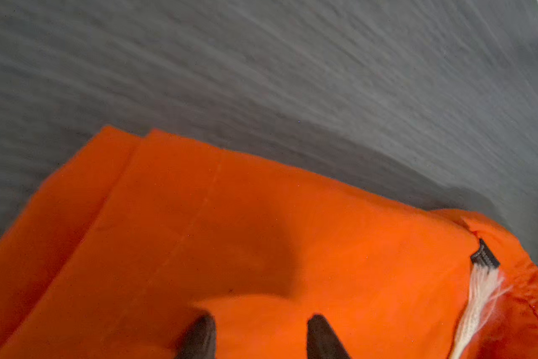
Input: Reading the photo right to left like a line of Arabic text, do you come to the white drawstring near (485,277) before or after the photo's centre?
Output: Before.
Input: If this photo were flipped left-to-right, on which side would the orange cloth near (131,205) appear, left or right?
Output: Right.
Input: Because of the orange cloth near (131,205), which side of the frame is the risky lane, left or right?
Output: Left.
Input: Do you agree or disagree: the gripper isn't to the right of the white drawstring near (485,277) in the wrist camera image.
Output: Agree.
